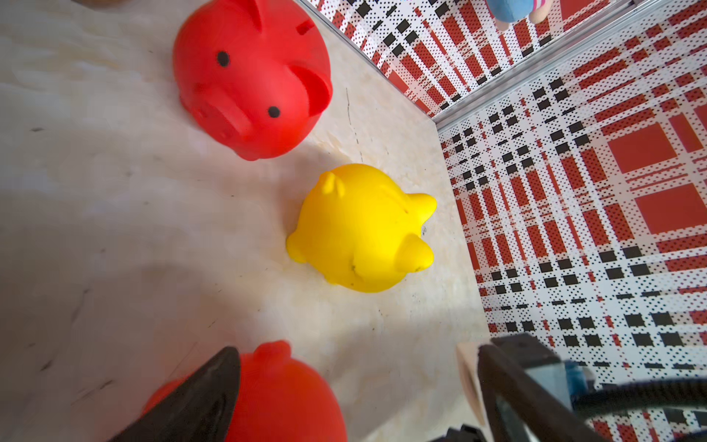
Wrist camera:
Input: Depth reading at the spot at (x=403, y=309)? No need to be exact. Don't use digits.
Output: Thirteen inches
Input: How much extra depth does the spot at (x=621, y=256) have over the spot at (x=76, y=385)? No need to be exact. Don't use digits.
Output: Fourteen inches
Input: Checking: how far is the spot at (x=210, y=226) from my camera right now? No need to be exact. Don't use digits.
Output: Seven inches
